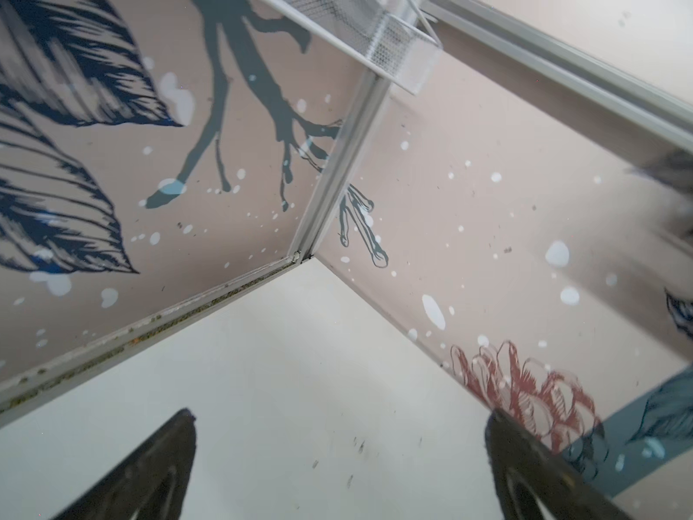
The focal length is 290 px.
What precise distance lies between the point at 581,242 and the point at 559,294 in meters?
0.08

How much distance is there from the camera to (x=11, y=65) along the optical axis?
0.16m

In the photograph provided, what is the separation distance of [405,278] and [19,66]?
1.651 feet

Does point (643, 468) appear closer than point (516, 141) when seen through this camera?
No

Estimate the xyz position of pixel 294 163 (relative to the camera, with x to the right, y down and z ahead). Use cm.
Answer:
(-7.9, -13.6, 43.5)

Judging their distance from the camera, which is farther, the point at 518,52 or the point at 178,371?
the point at 518,52

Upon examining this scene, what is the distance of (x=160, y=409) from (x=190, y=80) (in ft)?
0.92

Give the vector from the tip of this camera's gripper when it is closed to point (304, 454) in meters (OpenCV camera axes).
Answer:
(-0.040, 0.138, 0.210)

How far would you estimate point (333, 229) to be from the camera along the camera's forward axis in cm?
58.3

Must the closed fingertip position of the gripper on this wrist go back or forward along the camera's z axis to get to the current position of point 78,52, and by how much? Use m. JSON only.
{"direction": "forward", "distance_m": 0.084}

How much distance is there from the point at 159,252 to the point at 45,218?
11.4 centimetres

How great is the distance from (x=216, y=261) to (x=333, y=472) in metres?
0.29

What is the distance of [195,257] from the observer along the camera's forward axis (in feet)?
1.25

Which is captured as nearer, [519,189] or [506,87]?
[506,87]

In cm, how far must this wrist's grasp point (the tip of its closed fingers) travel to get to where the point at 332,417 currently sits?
28.2

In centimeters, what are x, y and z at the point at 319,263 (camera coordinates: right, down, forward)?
(-5.3, 0.6, 55.8)

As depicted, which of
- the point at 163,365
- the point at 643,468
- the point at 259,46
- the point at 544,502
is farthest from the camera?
the point at 643,468

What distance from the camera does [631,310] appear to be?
0.41 metres

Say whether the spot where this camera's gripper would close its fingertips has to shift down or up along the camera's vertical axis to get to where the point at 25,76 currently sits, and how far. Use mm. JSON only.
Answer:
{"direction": "up", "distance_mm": 151}

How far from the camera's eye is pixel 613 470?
466 millimetres

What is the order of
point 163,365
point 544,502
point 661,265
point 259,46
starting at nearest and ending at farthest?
point 544,502 < point 259,46 < point 163,365 < point 661,265

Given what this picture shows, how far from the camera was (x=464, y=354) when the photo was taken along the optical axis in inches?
20.79

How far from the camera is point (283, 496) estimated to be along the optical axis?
270 millimetres

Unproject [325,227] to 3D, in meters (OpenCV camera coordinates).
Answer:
(-0.042, -0.061, 0.584)

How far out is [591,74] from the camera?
33.2 centimetres

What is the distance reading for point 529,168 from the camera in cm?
41.5

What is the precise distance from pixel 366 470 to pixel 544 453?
300 millimetres
